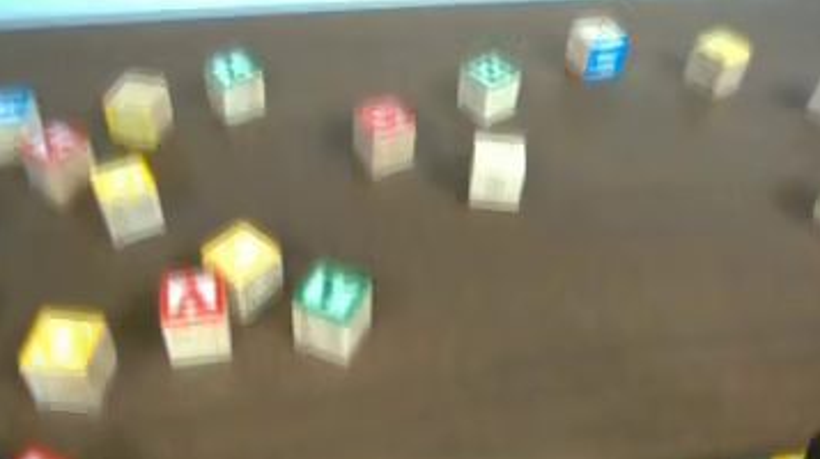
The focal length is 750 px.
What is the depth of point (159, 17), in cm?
60.5
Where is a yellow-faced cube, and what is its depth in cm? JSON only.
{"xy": [240, 253], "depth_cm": 37.9}
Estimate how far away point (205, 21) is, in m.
0.602
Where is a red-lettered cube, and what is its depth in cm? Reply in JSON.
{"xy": [194, 297], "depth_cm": 35.5}
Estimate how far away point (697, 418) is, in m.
0.352
